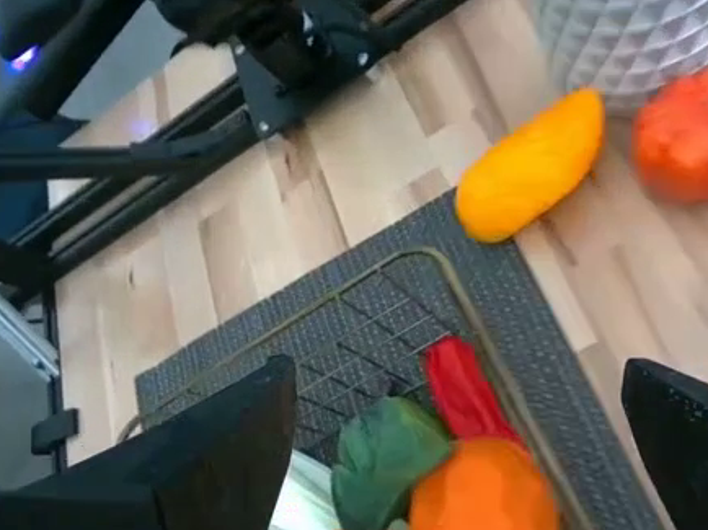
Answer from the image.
**Question:** With pixel columns counted from the left edge, is the centre column minus the red pepper at pixel (464, 397)'s column positive or negative?
**Answer:** Negative.

**Question:** Suppose the photo fades out column by column, beginning on the left. Is the red pepper at pixel (464, 397) gone before the middle of the picture?
**Answer:** No.

